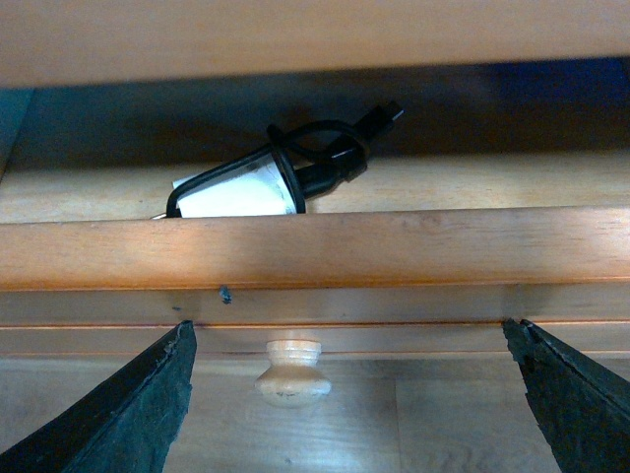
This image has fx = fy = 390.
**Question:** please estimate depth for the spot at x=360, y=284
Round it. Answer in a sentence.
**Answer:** Measured from the camera, the spot at x=360, y=284 is 8 centimeters away.

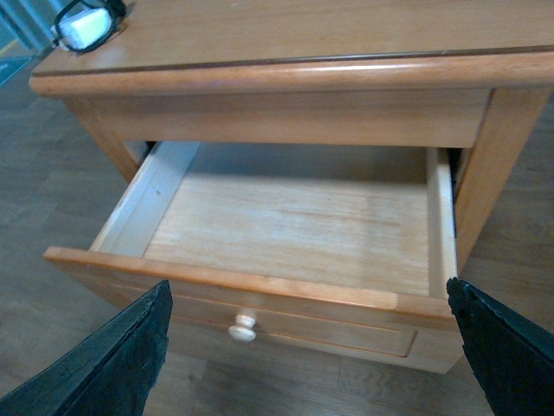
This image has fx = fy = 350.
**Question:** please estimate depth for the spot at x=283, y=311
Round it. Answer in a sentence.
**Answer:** Measured from the camera, the spot at x=283, y=311 is 29 centimeters away.

